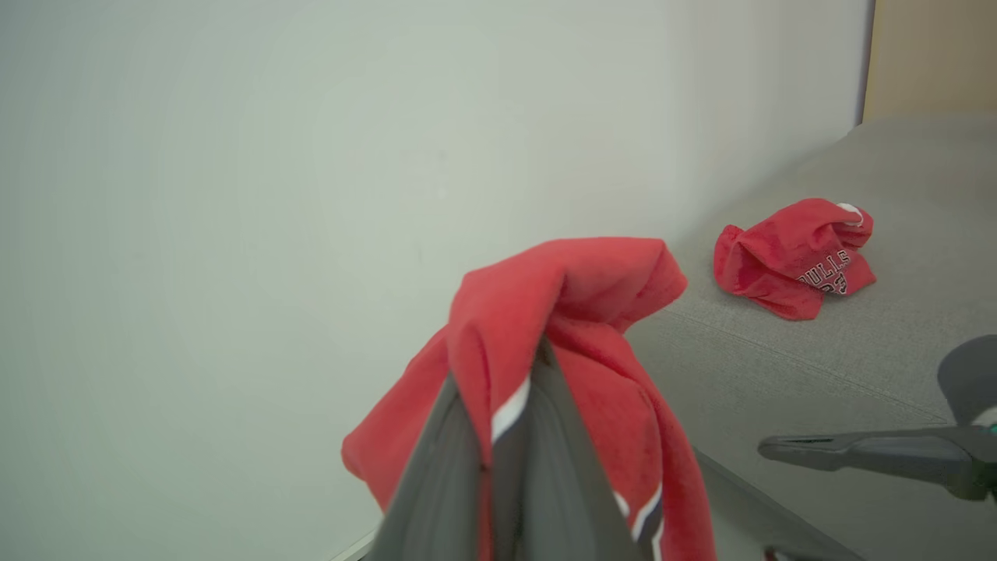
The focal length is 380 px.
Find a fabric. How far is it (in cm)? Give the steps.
Position in the image: (790, 259)
Opposite edges: (722, 288), (867, 239)
Apparent size = sqrt((867 - 722)**2 + (288 - 239)**2) = 153 px
Actual size ~ 18.5 cm
Distance from the camera = focal length * actual size / apparent size = 380 * 18.5 / 153 = 45.9 cm
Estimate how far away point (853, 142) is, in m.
0.859
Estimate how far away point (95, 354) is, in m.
0.383
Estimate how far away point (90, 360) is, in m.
0.382
